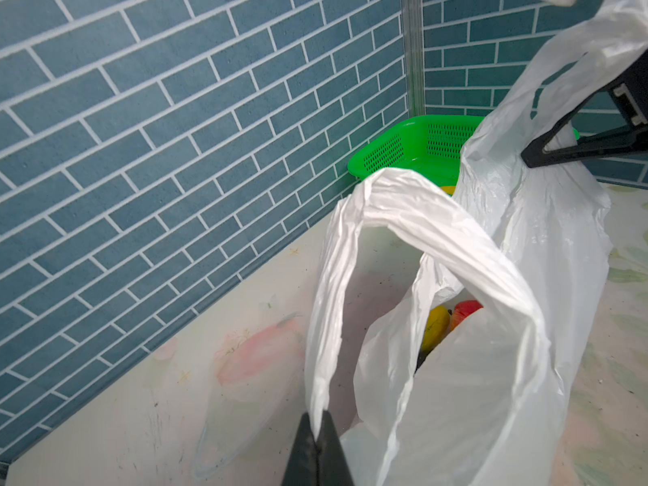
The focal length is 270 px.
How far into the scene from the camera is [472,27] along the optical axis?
2.084 feet

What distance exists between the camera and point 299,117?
0.62 m

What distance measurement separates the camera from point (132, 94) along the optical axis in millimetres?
432

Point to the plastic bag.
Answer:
(482, 379)

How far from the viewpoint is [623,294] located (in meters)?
0.38

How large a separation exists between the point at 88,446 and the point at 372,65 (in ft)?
3.08

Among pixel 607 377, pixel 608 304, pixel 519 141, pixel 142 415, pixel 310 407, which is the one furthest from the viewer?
pixel 142 415

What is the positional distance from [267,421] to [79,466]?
341mm

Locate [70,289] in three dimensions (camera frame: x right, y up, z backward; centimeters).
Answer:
(-44.6, -7.5, -45.5)

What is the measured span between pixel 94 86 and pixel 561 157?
571 millimetres

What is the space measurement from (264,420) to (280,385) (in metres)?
0.05

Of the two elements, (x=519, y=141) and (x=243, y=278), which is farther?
(x=243, y=278)

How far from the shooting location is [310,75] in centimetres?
60.5

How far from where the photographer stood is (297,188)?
26.60 inches

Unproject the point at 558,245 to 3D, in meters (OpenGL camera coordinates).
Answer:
(0.191, -0.003, -0.230)

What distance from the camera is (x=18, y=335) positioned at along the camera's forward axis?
430 mm

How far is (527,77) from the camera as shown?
0.20 metres

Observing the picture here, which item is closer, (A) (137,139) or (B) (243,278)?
(A) (137,139)
